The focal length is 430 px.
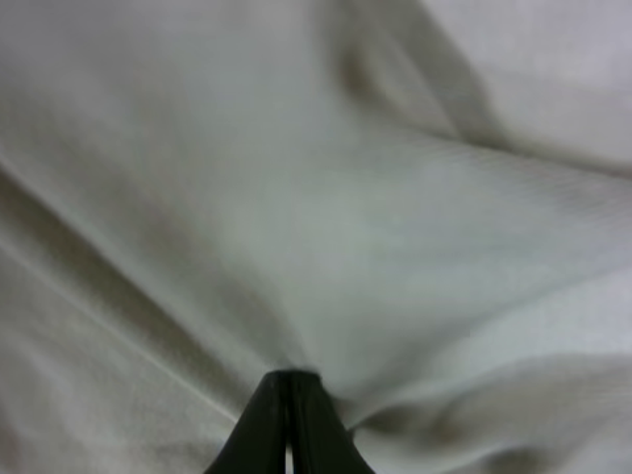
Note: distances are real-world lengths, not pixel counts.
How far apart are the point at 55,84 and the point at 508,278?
0.100m

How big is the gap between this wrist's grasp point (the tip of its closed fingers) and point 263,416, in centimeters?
2.5

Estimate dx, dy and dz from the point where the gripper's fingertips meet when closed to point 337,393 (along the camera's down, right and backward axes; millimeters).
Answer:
(1, 9, -3)

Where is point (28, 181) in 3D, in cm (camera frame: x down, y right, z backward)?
(-1.3, -6.7, -9.5)

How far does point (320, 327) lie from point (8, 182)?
80 mm

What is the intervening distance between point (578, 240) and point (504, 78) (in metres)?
0.031

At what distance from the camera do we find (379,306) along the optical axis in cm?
8.8

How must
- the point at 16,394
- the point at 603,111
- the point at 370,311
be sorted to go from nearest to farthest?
the point at 603,111
the point at 370,311
the point at 16,394

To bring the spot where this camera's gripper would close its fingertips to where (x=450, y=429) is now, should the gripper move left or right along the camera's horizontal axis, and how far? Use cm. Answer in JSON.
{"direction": "right", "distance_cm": 3.5}

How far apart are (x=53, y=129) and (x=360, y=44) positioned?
2.66 inches

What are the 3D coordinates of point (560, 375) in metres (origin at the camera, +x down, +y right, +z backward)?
(0.028, 0.050, -0.089)

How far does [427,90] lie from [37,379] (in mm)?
125

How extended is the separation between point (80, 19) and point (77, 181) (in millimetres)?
33

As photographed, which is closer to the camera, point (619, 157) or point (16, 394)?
point (619, 157)

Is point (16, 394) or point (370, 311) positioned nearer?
point (370, 311)

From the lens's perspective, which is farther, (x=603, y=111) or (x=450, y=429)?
(x=450, y=429)

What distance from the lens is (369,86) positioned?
7.6cm

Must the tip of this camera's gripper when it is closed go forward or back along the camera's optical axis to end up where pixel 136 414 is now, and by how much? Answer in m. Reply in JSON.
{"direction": "forward", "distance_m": 0.018}

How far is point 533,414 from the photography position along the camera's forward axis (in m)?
0.092

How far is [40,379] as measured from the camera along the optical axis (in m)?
0.116

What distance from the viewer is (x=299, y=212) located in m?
0.086

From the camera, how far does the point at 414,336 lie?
90mm

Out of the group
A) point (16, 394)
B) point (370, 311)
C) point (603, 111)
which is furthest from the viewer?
point (16, 394)

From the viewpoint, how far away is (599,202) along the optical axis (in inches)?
2.90

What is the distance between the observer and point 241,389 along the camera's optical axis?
0.102 m

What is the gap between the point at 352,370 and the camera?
0.310 feet

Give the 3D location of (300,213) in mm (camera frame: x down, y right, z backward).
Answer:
(-5, -3, -86)
